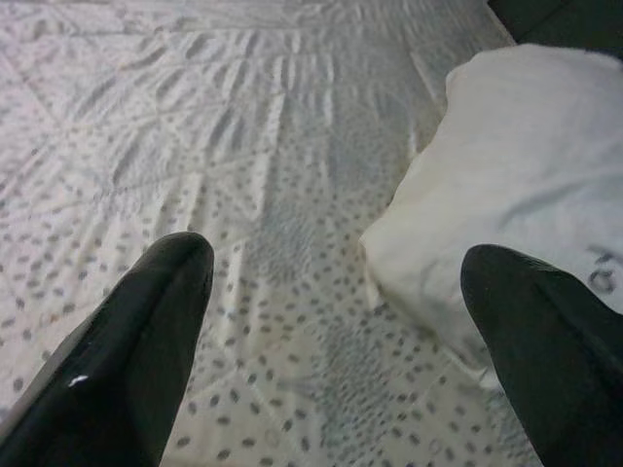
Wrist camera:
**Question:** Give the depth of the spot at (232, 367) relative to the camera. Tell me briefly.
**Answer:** About 28.3 centimeters.

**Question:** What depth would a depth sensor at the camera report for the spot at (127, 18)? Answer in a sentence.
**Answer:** It's 56.4 centimeters away.

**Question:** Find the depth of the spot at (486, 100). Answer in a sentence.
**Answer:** It's roughly 45.5 centimeters from the lens.

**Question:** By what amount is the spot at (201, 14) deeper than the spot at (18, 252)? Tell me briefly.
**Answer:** Looks like 34.1 centimeters.

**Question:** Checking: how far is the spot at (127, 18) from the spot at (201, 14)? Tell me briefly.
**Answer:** Roughly 12.2 centimeters.

